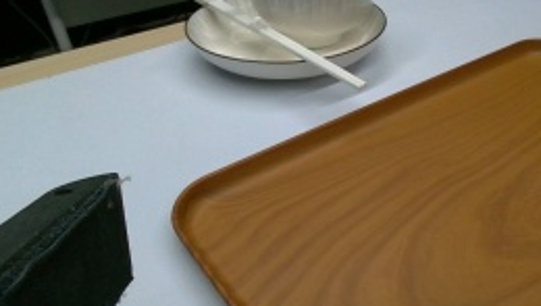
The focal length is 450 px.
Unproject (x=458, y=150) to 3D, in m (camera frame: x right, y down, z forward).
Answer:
(0.126, -0.002, 0.293)

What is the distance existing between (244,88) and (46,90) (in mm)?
163

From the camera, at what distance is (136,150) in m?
0.317

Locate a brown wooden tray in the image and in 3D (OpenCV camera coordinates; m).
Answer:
(500, 219), at (0.129, 0.037, 0.239)

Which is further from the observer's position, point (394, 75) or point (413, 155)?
point (394, 75)

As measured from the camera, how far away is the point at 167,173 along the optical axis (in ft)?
0.964

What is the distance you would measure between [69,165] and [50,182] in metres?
0.018

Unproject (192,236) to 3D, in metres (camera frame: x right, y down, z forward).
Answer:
(-0.041, 0.045, 0.244)

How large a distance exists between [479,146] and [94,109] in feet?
0.938

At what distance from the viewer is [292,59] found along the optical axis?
1.318ft

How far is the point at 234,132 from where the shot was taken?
33.0 cm

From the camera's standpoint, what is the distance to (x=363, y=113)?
319mm

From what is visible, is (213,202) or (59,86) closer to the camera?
(213,202)

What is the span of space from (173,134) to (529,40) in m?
0.325

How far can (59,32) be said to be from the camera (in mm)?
1562

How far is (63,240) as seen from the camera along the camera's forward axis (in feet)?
0.242

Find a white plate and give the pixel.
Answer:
(234, 48)

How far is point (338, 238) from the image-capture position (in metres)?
0.238

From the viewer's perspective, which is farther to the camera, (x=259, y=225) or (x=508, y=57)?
(x=508, y=57)
